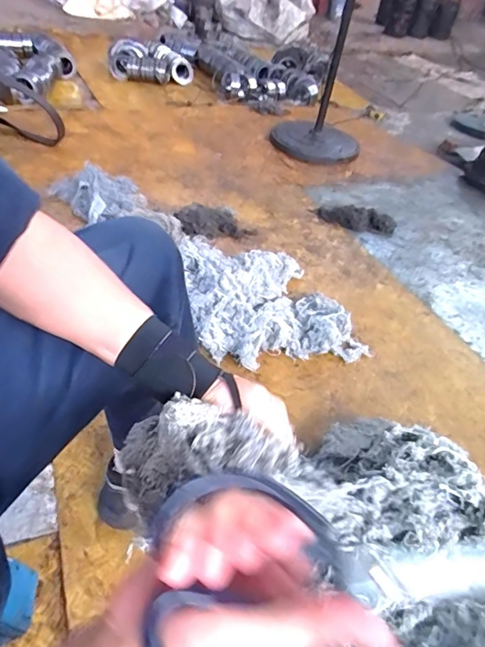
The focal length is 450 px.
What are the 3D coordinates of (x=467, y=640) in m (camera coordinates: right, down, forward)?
(0.249, 0.351, 0.497)

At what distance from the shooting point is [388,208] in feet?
5.538

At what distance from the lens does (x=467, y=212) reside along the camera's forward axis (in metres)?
1.648

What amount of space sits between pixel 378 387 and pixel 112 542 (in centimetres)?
63.9

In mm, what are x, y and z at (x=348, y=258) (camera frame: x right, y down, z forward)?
(331, -203, 1406)

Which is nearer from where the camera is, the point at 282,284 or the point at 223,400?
the point at 223,400

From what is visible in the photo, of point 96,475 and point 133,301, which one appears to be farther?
point 96,475

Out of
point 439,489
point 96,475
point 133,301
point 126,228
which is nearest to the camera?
point 133,301

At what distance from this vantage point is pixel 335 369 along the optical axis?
106.7 centimetres

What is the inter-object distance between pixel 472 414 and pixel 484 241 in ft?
2.650

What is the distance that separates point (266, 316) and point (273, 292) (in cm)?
11.5

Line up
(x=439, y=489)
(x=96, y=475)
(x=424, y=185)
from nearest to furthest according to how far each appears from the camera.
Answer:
(x=439, y=489) → (x=96, y=475) → (x=424, y=185)

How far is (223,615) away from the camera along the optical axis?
208mm

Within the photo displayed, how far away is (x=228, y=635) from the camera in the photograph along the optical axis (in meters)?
0.202

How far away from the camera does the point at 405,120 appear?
2.425 metres

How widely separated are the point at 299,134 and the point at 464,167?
2.393 ft

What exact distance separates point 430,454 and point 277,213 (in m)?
1.086

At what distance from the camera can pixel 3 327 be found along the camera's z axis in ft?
1.439

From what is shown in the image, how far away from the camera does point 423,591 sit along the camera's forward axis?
0.542 m

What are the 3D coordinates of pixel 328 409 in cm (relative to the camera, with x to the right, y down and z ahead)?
(18.5, 18.5, 96.5)

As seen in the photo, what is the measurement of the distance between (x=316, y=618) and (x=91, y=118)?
2197 mm

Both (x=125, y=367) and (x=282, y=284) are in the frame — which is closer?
(x=125, y=367)

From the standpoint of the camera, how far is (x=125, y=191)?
4.762ft
